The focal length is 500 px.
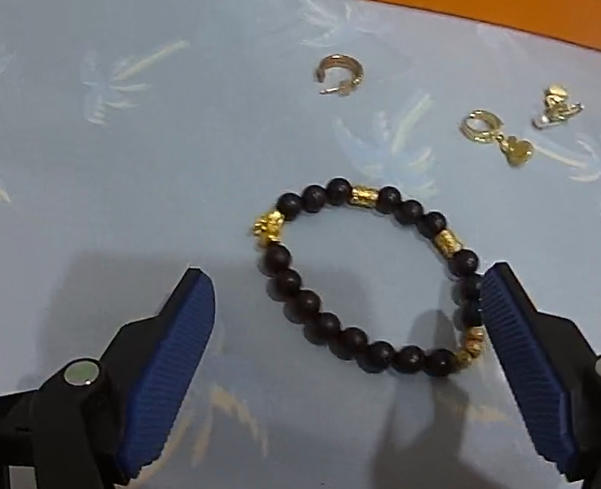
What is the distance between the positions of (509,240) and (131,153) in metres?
0.13

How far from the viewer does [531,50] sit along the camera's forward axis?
0.648 ft

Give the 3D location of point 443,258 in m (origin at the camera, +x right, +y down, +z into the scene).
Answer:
(0.043, 0.005, 0.146)

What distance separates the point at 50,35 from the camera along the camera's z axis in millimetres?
183

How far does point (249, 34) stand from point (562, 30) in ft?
0.49

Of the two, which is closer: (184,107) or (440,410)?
(440,410)

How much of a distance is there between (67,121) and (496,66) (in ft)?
0.58

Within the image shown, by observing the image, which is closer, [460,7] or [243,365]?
[243,365]

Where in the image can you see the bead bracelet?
(370, 275)

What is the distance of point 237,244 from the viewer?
145 mm

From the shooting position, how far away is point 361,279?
0.14 metres

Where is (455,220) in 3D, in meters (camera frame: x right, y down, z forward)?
(0.049, -0.007, 0.153)

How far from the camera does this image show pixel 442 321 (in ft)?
0.45

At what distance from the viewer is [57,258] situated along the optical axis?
5.41 inches

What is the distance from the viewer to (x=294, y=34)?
0.629ft

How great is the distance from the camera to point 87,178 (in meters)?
0.15

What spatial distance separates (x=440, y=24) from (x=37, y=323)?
201mm

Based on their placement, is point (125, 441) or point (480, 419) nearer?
point (125, 441)
